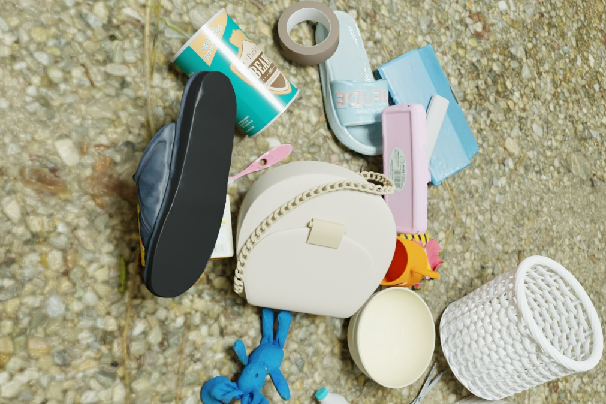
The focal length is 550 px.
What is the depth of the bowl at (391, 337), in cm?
86.0
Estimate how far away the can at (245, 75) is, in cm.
75.3
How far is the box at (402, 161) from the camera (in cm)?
88.4
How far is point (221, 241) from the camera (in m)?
0.68
